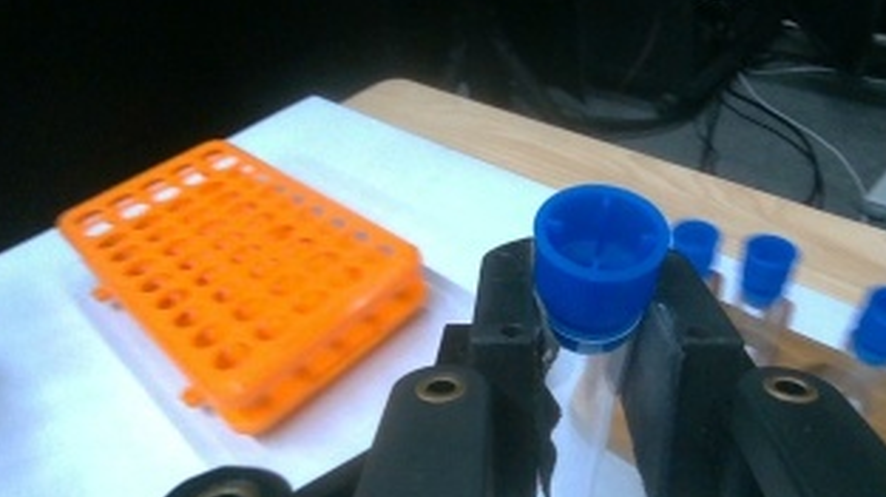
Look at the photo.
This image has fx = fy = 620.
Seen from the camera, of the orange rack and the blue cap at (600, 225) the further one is the orange rack.
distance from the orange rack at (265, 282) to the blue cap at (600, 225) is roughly 0.29 meters
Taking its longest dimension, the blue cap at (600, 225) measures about 0.02 meters.
